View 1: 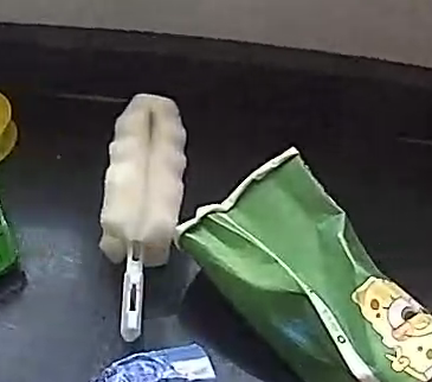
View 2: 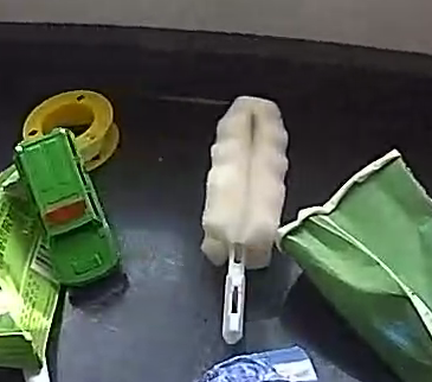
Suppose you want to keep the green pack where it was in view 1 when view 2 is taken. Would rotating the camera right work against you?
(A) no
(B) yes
A
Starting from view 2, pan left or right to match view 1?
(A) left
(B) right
B
